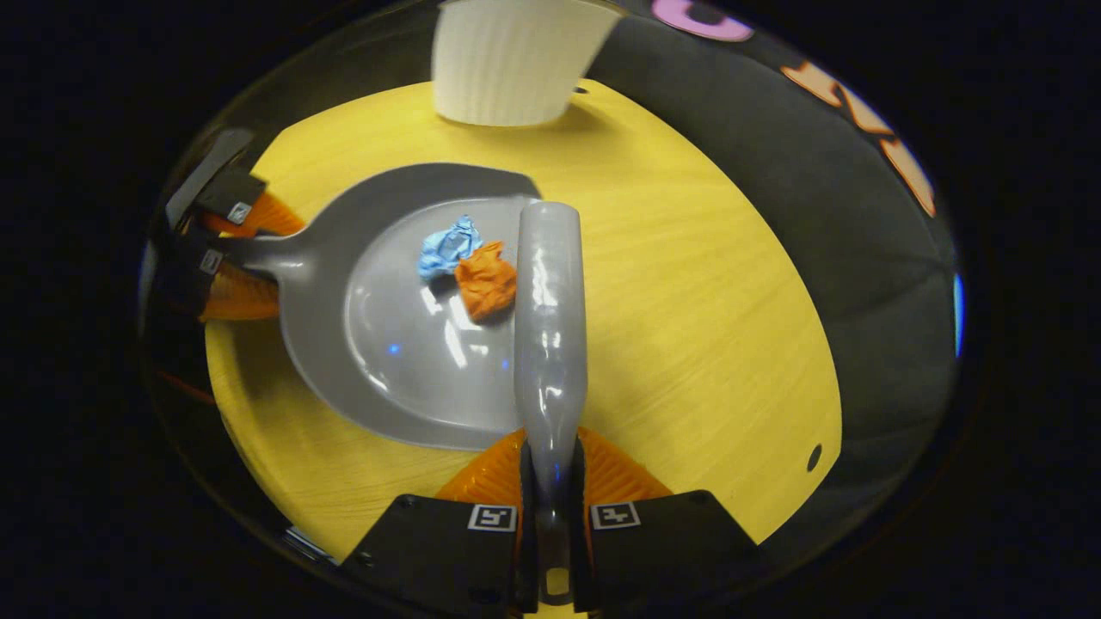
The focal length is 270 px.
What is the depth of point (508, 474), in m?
0.09
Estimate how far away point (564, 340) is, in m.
0.11
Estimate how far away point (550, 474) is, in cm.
9.6
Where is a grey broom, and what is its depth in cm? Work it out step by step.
Location: (550, 318)
Endpoints: (516, 403), (584, 403)
Size in the image = 584 - 516 = 68 px
Actual size ~ 2.9 cm
Distance = focal length * actual size / size in the image = 270 * 2.9 / 68 = 11.5 cm
